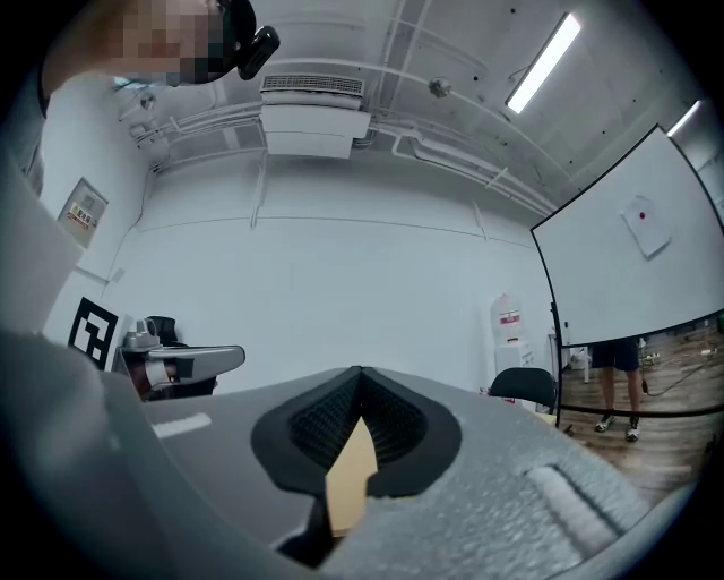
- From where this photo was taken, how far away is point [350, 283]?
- Around 1.26 m.
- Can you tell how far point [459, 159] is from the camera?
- Around 1.38 m.
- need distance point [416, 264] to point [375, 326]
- Around 0.64 m.
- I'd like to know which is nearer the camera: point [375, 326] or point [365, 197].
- Point [375, 326].
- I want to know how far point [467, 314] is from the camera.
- Around 1.38 m.
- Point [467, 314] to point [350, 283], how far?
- Around 1.07 m.
